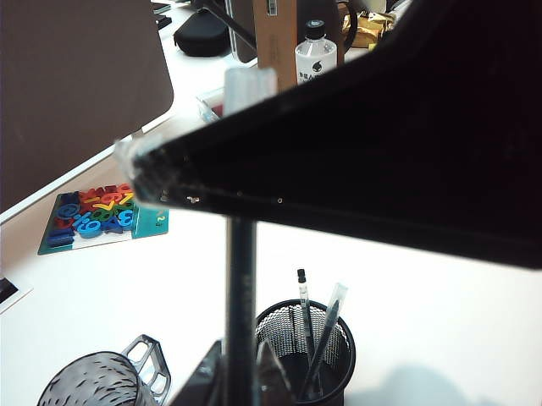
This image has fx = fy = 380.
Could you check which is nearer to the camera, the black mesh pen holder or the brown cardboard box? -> the black mesh pen holder
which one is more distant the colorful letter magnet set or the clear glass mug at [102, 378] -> the colorful letter magnet set
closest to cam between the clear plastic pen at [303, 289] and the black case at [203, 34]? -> the clear plastic pen
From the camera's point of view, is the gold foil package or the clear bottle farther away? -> the gold foil package
